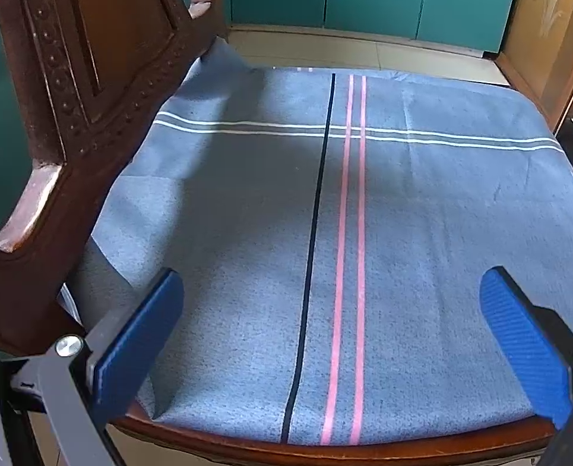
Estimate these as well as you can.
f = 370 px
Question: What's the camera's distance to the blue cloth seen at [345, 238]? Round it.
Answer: Measured from the camera, the blue cloth seen at [345, 238] is 26 centimetres away.

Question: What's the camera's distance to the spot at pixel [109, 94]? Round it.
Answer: Measured from the camera, the spot at pixel [109, 94] is 20 centimetres away.

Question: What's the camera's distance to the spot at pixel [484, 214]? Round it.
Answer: Measured from the camera, the spot at pixel [484, 214] is 26 centimetres away.

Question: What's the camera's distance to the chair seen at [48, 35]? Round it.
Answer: Measured from the camera, the chair seen at [48, 35] is 14 centimetres away.

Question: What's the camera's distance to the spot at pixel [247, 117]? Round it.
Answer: Measured from the camera, the spot at pixel [247, 117] is 35 centimetres away.

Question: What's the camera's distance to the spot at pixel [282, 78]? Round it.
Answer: Measured from the camera, the spot at pixel [282, 78] is 39 centimetres away.

